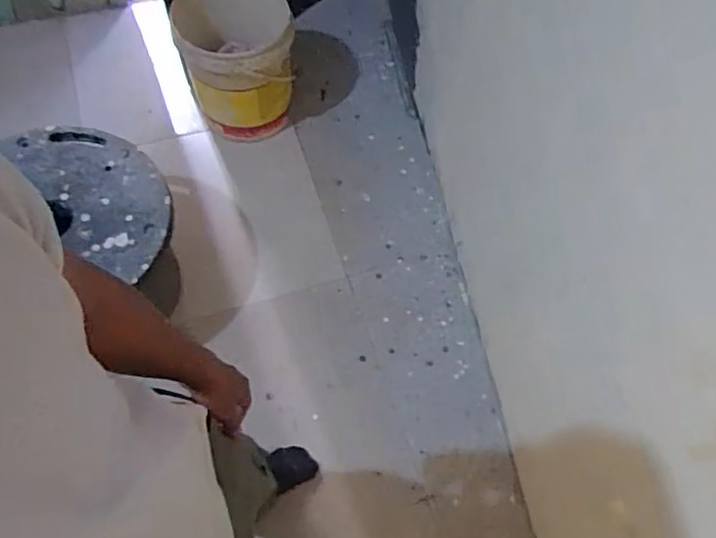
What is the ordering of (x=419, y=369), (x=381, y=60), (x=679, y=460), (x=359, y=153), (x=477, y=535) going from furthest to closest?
(x=381, y=60) → (x=359, y=153) → (x=419, y=369) → (x=477, y=535) → (x=679, y=460)

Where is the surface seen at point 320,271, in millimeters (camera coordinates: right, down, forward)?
(-100, 7, 1660)

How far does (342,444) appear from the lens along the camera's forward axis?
58.96 inches

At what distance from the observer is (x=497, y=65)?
1983 millimetres

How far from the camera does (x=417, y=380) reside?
1552mm

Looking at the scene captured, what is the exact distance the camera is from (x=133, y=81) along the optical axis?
208.4cm

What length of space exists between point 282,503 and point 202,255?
2.214 ft

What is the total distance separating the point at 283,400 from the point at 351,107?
37.41 inches

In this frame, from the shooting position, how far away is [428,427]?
4.933ft

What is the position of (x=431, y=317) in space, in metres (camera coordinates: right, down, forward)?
(0.198, 0.129, 1.620)

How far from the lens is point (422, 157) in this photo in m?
1.888

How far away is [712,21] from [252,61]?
1.219 metres

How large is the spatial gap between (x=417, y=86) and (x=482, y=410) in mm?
1078

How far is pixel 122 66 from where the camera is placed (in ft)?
6.779

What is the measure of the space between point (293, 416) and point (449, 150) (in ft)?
3.091

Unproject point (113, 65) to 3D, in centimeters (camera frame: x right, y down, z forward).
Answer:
(-79.9, -67.1, 206.8)

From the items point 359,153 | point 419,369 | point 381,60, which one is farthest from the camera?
point 381,60

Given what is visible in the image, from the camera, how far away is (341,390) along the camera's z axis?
1546mm

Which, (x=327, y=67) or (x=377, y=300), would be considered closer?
(x=377, y=300)

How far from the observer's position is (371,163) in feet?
6.110

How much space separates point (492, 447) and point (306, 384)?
1.584 feet
